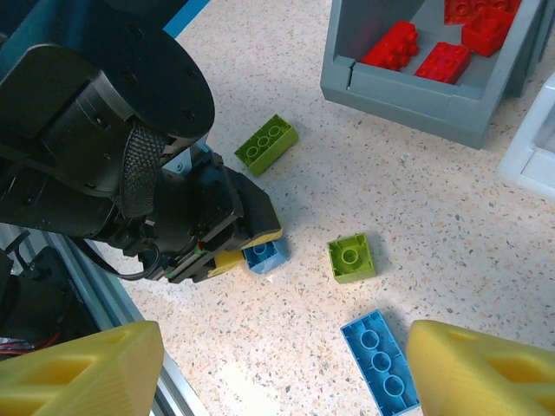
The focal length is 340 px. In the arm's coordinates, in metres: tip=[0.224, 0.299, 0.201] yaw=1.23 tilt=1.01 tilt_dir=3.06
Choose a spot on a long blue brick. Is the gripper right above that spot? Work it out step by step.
Long blue brick: pixel (380, 362)
Spot straight below the gripper: (376, 372)
Offset right in the picture ≈ 0.003 m
Offset up in the picture ≈ 0.006 m
Picture right, in the arm's axes = (cos(yaw), sin(yaw)) = (cos(1.23), sin(1.23)) = (0.334, 0.942)
Picture up, in the arm's axes = (-sin(yaw), cos(yaw)) = (-0.942, 0.334)
Move = offset right × picture right + offset up × picture up = 0.003 × (0.334, 0.942) + 0.006 × (-0.942, 0.334) = (-0.005, 0.005) m
Goal = tip + move = (0.224, 0.299) + (-0.005, 0.005) = (0.219, 0.304) m
Length of the move = √((-0.005)² + 0.005²) = 0.007 m
Lined up (within 0.02 m)? 0.007 < 0.02, so yes
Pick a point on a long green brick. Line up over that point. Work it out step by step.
Long green brick: pixel (266, 144)
Spot straight below the gripper: (376, 372)
Offset right in the picture ≈ -0.081 m
Offset up in the picture ≈ 0.217 m
Picture right, in the arm's axes = (cos(yaw), sin(yaw)) = (cos(1.23), sin(1.23)) = (0.334, 0.942)
Picture up, in the arm's axes = (-sin(yaw), cos(yaw)) = (-0.942, 0.334)
Move = offset right × picture right + offset up × picture up = -0.081 × (0.334, 0.942) + 0.217 × (-0.942, 0.334) = (-0.231, -0.004) m
Goal = tip + move = (0.224, 0.299) + (-0.231, -0.004) = (-0.007, 0.295) m
Length of the move = √((-0.231)² + (-0.004)²) = 0.231 m
Lined up before the move (within 0.02 m)? 0.231 ≥ 0.02, so no
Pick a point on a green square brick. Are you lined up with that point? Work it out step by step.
Green square brick: pixel (351, 258)
Spot straight below the gripper: (376, 372)
Offset right in the picture ≈ -0.009 m
Offset up in the picture ≈ 0.086 m
Picture right, in the arm's axes = (cos(yaw), sin(yaw)) = (cos(1.23), sin(1.23)) = (0.334, 0.942)
Picture up, in the arm's axes = (-sin(yaw), cos(yaw)) = (-0.942, 0.334)
Move = offset right × picture right + offset up × picture up = -0.009 × (0.334, 0.942) + 0.086 × (-0.942, 0.334) = (-0.084, 0.020) m
Goal = tip + move = (0.224, 0.299) + (-0.084, 0.020) = (0.140, 0.319) m
Length of the move = √((-0.084)² + 0.020²) = 0.086 m
Lined up (within 0.02 m)? 0.086 ≥ 0.02, so no
